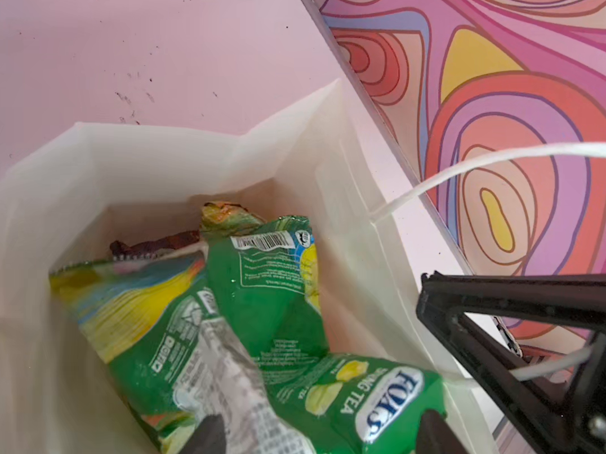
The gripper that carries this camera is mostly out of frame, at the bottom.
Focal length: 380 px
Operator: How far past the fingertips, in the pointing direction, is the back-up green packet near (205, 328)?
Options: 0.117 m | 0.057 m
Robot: 0.057 m
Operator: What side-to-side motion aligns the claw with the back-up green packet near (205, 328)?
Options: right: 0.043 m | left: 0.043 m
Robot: left: 0.043 m
